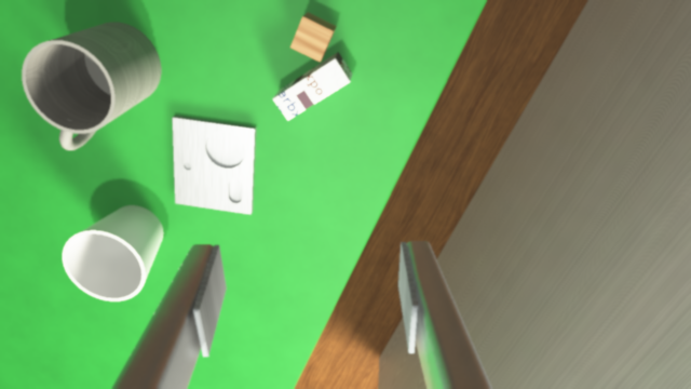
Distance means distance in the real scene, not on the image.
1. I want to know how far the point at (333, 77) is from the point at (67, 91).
0.239 metres
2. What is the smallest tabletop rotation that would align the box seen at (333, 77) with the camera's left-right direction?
33 deg
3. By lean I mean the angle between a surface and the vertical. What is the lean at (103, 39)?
0 deg
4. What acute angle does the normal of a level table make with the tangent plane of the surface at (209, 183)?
90 deg
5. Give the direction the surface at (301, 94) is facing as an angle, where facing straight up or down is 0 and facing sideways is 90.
0 deg
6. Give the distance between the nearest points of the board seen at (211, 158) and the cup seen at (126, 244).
0.034 metres
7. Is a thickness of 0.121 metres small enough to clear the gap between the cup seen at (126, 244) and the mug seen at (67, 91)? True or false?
false
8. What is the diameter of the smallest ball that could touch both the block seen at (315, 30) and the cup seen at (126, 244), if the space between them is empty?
0.243 metres
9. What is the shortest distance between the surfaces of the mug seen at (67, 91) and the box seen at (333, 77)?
0.115 metres
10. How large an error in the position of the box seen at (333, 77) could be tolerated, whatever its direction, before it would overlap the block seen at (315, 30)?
0.004 metres
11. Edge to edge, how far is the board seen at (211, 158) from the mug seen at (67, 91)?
0.029 metres
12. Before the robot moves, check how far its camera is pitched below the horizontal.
63 deg
